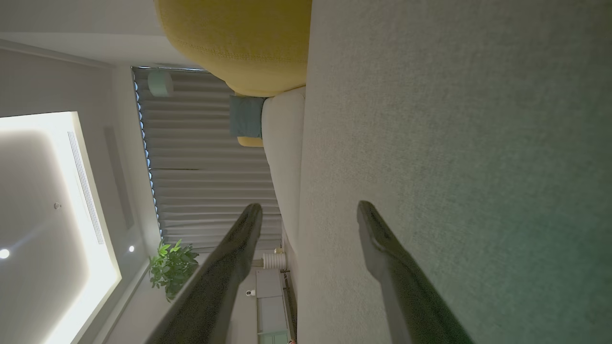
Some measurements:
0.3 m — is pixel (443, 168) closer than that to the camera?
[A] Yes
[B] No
[A]
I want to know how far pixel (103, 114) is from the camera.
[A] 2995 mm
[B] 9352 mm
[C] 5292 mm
[A]
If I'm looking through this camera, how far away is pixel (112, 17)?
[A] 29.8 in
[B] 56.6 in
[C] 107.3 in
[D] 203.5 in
[B]
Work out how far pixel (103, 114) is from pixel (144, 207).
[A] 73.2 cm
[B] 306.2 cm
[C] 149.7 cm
[C]
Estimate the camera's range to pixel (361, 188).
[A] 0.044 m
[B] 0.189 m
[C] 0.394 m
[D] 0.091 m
[B]
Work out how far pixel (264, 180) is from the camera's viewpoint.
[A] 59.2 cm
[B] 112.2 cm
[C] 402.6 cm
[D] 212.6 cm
[C]
